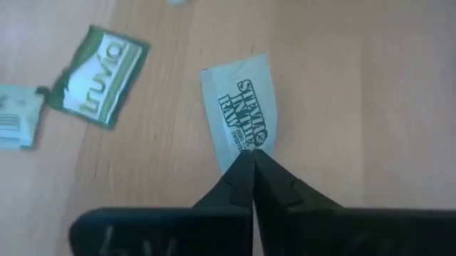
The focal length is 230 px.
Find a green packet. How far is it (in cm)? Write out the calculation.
Pixel: (94, 82)
Endpoints: (79, 116), (118, 33)
Size in pixels = √((118 − 79)² + (116 − 33)²) = 92 px
True size ≈ 5.0 cm
Depth = focal length × true size / size in pixels = 230 × 5.0 / 92 = 12.5 cm
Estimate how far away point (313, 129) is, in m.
0.11
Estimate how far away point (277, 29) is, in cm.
12.8
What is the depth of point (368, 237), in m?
0.03
